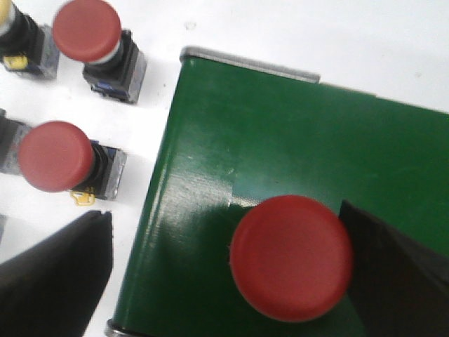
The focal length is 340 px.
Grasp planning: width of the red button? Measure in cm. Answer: Roughly 3.6 cm.
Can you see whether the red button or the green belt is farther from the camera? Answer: The green belt.
